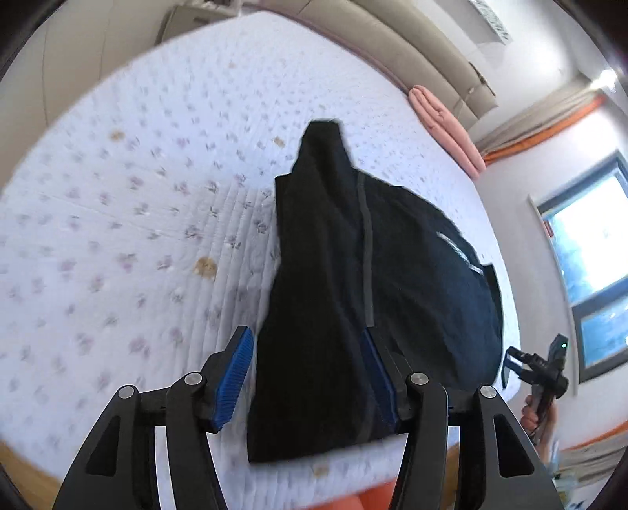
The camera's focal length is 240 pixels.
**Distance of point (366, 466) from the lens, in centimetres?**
20.9 centimetres

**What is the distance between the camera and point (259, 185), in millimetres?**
285 millimetres

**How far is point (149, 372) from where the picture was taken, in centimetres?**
15.1 centimetres

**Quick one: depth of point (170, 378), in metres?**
0.159 metres

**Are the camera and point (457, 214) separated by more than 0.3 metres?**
yes

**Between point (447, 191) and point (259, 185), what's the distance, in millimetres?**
801 millimetres

